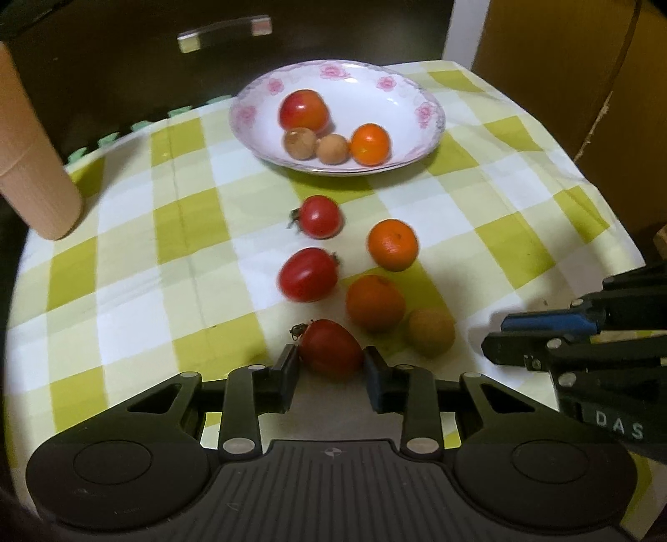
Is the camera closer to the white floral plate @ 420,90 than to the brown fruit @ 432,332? no
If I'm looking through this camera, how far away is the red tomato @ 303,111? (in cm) The red tomato @ 303,111 sits about 21.9 centimeters away.
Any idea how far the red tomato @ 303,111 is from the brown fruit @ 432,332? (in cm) Roughly 18.8 centimeters.
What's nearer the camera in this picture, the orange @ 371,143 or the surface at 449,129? The closer one is the orange @ 371,143.
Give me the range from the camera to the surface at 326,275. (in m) That's 0.176 meters.
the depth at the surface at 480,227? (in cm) Somewhere near 22.0 centimeters.
